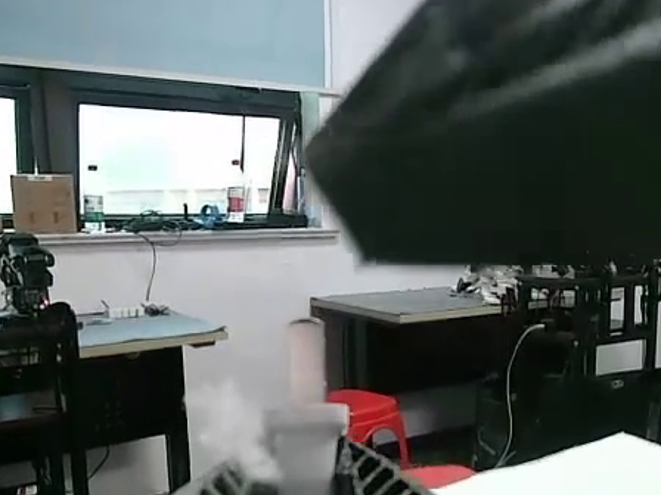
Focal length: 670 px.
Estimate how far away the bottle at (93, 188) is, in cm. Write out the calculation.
Real size ≈ 17.1 cm
Endpoints: (93, 165), (93, 232)
Apparent size = 232 - 165 = 67 px
Depth = focal length · real size / apparent size = 670 · 17.1 / 67 = 171.0 cm
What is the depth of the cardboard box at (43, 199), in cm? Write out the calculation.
Real size ≈ 12.8 cm
Endpoints: (43, 176), (45, 232)
Apparent size = √((45 - 43)² + (232 - 176)²) = 56 px
Depth = focal length · real size / apparent size = 670 · 12.8 / 56 = 153.1 cm
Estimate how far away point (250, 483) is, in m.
0.11
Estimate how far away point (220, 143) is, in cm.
185.5
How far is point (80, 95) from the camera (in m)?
1.67
